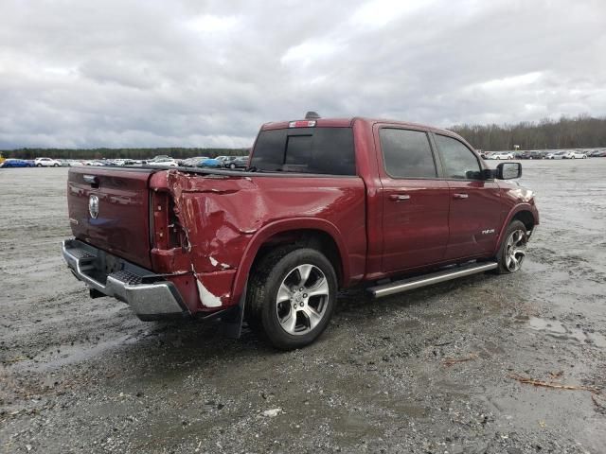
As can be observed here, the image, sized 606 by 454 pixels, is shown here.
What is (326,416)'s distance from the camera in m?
2.97

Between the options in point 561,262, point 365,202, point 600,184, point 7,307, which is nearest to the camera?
point 365,202

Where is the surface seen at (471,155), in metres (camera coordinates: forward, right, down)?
(5.71, 2.04, -0.87)

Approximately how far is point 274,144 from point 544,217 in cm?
950

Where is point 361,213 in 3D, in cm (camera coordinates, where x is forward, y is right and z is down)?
(421, 52, -12)

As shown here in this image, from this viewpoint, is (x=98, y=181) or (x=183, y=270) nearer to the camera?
(x=183, y=270)

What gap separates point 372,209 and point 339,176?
1.48 feet

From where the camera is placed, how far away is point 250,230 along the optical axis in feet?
11.3

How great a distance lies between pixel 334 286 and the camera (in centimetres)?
407

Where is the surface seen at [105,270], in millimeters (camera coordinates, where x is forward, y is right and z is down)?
(3910, -1638, 365)

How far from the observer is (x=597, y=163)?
5844cm

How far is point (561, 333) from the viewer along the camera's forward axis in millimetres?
4320

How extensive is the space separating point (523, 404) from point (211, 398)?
6.81 ft

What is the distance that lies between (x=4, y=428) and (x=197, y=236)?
1618 mm

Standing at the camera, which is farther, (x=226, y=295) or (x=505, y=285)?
(x=505, y=285)

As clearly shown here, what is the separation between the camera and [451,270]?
17.4ft

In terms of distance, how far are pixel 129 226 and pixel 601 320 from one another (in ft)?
14.7

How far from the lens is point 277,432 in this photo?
2.80 meters

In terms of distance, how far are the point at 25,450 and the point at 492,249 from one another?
5.30 m

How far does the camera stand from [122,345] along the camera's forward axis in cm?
411

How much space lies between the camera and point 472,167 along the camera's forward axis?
5.67 meters

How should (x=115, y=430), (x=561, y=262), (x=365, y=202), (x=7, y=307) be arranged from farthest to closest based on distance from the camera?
(x=561, y=262) > (x=7, y=307) > (x=365, y=202) > (x=115, y=430)

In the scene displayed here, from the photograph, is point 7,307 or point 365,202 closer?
point 365,202
